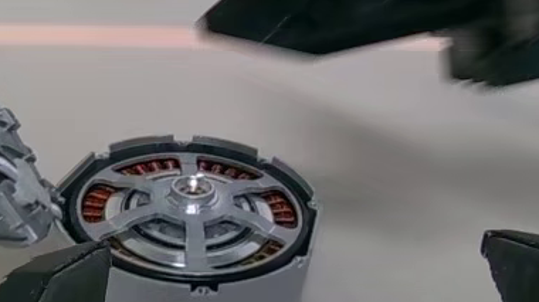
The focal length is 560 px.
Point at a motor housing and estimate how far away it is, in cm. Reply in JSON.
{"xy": [193, 271], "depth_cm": 14.8}
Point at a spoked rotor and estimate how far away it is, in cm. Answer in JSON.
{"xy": [193, 202], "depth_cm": 16.8}
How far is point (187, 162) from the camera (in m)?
0.19
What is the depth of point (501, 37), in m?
0.14
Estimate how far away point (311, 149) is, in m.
0.26
